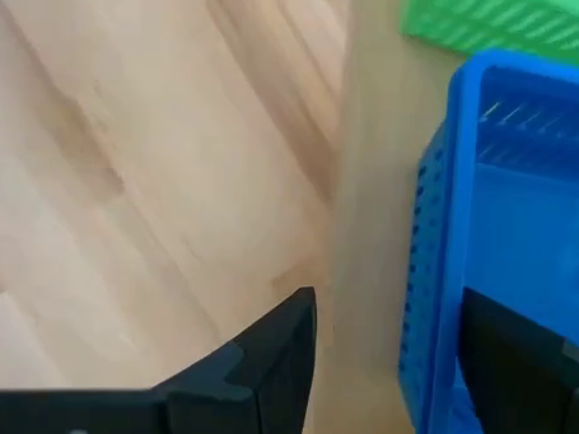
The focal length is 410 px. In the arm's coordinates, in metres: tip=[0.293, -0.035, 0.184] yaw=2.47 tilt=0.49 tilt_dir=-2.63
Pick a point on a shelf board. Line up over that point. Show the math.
Shelf board: at (367, 256)
Where the gripper would land: (312, 281)
Gap right in the picture ≈ 0.006 m
Gap up in the picture ≈ 0.014 m
Picture right, in the arm's axes = (cos(yaw), sin(yaw)) = (cos(2.47), sin(2.47)) = (-0.783, 0.622)
Picture up, in the arm's axes = (-sin(yaw), cos(yaw)) = (-0.622, -0.783)
Move = gap right × picture right + gap up × picture up = 0.006 × (-0.783, 0.622) + 0.014 × (-0.622, -0.783) = (-0.013, -0.007) m
Goal = tip + move = (0.293, -0.035) + (-0.013, -0.007) = (0.280, -0.042) m
Distance to move = √((-0.013)² + (-0.007)²) = 0.015 m
Lined up before the move (within 0.02 m)? 0.015 < 0.02, so yes
